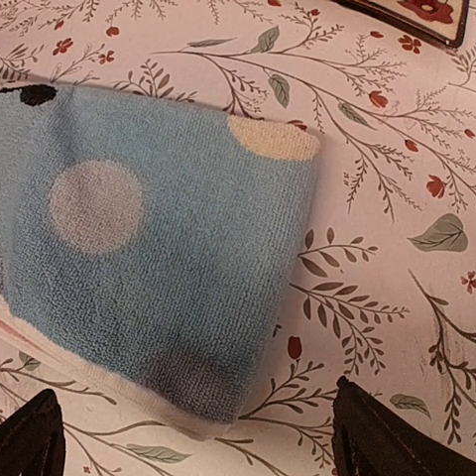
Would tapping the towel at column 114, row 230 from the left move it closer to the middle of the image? Yes.
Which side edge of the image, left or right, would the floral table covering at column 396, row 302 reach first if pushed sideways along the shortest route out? Right.
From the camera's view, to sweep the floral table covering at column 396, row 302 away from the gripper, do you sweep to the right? Yes.
